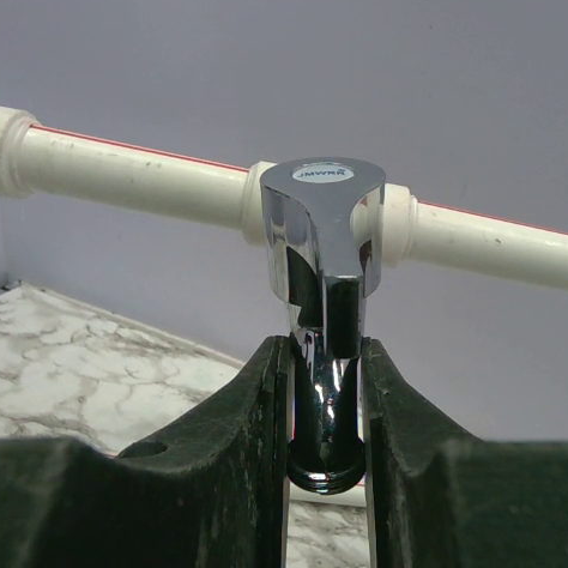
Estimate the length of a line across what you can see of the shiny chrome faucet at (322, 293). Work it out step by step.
Real size: about 8.0 cm
Edge pixels: (322, 158), (322, 493)
Size in pixels = 493 - 158 = 335 px
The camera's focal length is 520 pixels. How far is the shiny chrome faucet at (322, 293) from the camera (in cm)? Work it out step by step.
Distance from the camera = focal length * real size / size in pixels = 520 * 8.0 / 335 = 12.4 cm
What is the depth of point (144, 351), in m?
0.716
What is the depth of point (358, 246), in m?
0.115
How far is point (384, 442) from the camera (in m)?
0.078
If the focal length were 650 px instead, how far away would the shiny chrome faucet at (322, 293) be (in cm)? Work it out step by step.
Distance from the camera = focal length * real size / size in pixels = 650 * 8.0 / 335 = 15.5 cm
